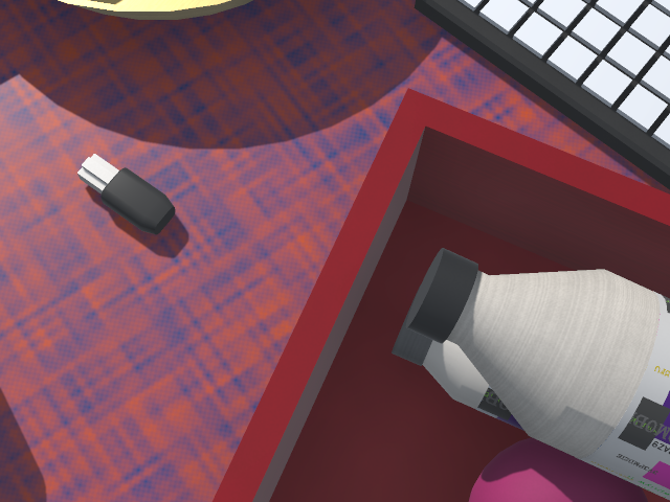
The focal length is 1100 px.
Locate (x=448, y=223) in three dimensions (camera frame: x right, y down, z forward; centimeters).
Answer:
(4.9, -1.2, 47.7)

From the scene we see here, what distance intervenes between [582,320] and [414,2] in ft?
0.733

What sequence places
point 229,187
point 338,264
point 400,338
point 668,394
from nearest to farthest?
1. point 668,394
2. point 338,264
3. point 400,338
4. point 229,187

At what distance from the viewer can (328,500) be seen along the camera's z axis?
0.435 meters

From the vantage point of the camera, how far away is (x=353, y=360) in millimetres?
454

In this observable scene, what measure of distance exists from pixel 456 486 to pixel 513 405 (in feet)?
0.284

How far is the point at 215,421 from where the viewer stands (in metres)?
0.447

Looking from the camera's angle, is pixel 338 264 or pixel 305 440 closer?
pixel 338 264

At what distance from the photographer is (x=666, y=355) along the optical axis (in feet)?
1.134

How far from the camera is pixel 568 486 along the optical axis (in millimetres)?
374

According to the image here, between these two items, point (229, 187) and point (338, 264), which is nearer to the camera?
point (338, 264)

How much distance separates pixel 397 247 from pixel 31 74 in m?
0.184

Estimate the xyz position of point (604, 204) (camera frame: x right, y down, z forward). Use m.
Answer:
(0.100, -0.017, 0.408)

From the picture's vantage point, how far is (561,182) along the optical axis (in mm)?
407

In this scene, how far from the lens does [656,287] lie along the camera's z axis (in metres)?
0.453

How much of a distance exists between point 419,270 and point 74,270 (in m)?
0.146

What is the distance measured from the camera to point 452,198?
45.9 cm

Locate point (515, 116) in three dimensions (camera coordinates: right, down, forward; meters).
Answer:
(0.082, -0.061, 0.499)

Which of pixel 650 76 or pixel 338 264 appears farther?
pixel 650 76

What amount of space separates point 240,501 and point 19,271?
0.535 feet

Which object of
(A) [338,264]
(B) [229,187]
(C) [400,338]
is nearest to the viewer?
(A) [338,264]

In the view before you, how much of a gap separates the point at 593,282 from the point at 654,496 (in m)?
0.127

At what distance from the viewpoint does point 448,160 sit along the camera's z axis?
430mm
